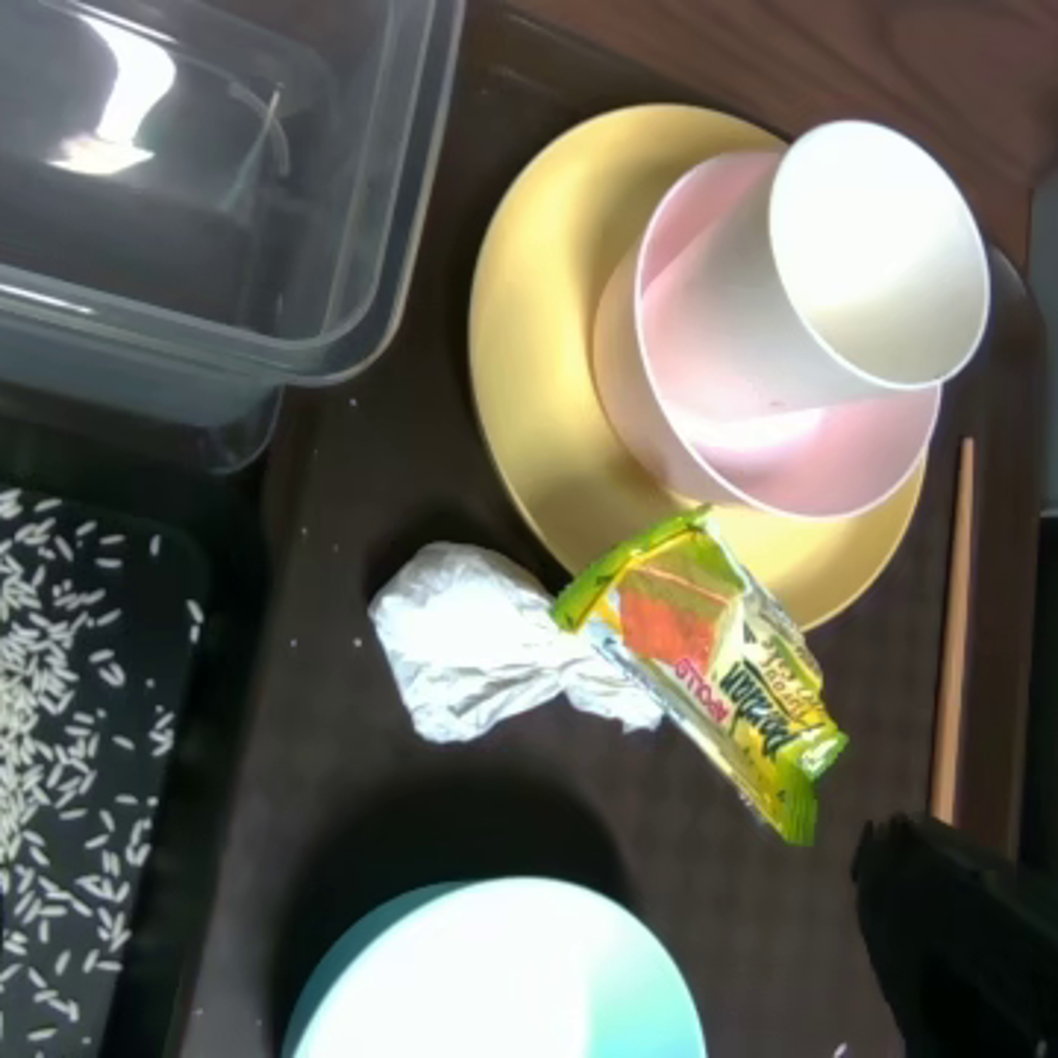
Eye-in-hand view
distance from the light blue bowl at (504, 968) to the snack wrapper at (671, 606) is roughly 4.5 inches
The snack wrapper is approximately 1.9 inches in width.
